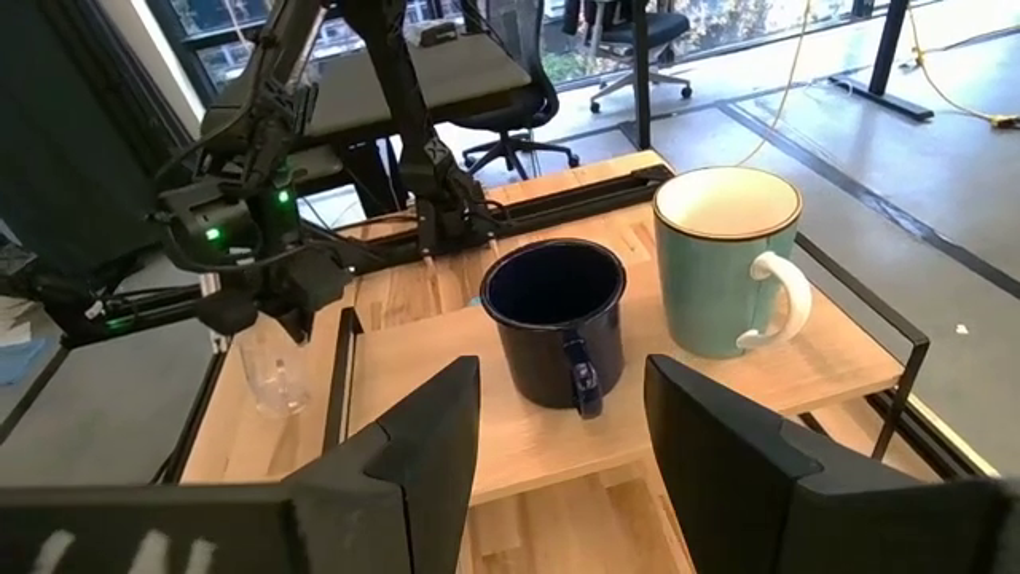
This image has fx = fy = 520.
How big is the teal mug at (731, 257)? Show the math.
Real span ≈ 13.8 cm
Edge pixels: (722, 168), (742, 353)
Apparent span = √((742 − 722)² + (353 − 168)²) = 186 px
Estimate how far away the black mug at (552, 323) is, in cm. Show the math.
Real span ≈ 12.6 cm
Edge pixels: (549, 407), (555, 240)
Apparent span = √((555 − 549)² + (407 − 240)²) = 167 px
Depth = focal length × real span / apparent span = 520 × 12.6 / 167 = 39.2 cm
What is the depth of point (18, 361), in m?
2.364
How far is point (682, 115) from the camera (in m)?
3.451
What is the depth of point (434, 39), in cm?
149.7
